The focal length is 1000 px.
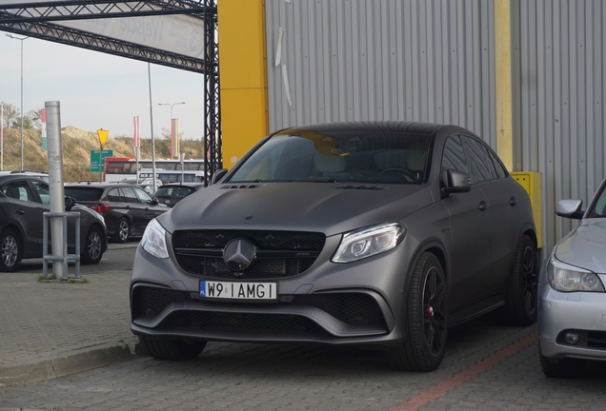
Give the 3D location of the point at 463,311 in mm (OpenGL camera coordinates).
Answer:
(1151, -762, -7160)

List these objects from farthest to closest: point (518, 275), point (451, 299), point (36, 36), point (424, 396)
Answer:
point (36, 36)
point (518, 275)
point (451, 299)
point (424, 396)

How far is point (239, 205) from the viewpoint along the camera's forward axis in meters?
6.45

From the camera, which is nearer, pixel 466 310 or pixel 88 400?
pixel 88 400

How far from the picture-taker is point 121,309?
9555mm

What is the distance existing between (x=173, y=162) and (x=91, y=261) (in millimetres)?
58218

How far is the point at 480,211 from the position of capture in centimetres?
758

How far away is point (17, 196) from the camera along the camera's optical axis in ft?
52.1

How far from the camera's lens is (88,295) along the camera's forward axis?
10.9m

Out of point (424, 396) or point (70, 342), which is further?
point (70, 342)

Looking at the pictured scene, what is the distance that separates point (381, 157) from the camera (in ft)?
23.8

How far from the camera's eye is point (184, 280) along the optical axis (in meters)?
6.18

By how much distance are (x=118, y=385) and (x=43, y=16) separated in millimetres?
21984

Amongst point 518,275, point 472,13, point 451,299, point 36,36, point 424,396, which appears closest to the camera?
point 424,396

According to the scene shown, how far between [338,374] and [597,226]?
194cm

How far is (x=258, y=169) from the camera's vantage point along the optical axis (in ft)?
24.8

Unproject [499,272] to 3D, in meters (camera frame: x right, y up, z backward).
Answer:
(1.56, -0.53, -7.92)

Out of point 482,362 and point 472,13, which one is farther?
point 472,13

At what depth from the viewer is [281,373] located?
21.4 ft

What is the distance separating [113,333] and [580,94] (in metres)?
6.67

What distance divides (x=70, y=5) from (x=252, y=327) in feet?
70.2

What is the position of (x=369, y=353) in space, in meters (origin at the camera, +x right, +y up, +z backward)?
(0.48, -1.08, -7.26)

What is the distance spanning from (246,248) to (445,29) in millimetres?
7476
